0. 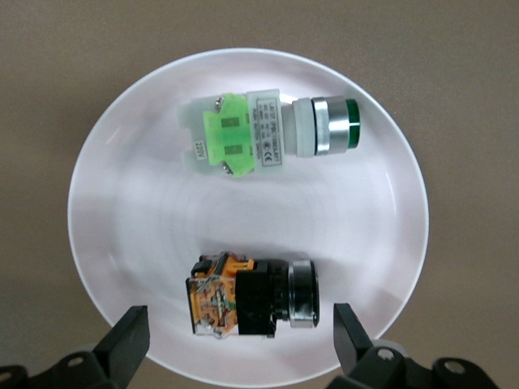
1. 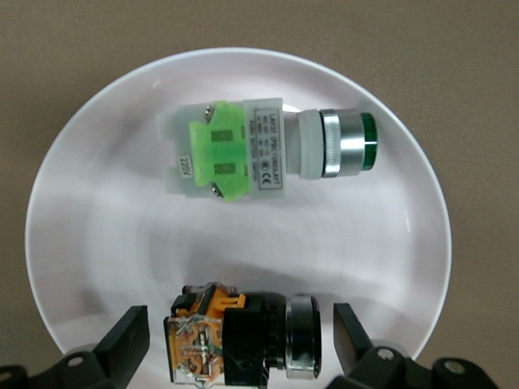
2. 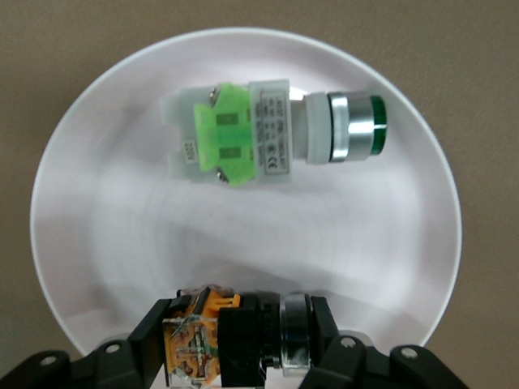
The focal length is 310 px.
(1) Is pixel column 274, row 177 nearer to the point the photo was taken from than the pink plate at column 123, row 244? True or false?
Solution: True
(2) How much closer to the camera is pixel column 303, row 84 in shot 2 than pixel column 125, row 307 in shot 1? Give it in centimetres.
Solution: 3.5 centimetres
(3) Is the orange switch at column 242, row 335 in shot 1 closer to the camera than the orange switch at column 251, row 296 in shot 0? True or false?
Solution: True
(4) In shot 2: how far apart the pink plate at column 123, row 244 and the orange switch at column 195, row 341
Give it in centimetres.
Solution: 6.1 centimetres
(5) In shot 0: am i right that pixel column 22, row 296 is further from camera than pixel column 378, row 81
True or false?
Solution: True
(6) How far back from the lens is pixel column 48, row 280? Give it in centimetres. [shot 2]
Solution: 14.1 centimetres
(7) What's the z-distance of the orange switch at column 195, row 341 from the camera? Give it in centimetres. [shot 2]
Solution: 13.0 centimetres
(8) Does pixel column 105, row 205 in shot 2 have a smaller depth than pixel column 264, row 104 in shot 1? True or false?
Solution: False
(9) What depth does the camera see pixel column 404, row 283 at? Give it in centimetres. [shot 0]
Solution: 16.6 centimetres
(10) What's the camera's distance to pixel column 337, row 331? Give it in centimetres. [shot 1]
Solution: 14.0 centimetres
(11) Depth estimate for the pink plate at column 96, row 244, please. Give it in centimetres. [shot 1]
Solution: 15.3 centimetres
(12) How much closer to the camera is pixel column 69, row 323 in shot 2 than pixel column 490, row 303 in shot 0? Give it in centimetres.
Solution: 3.9 centimetres
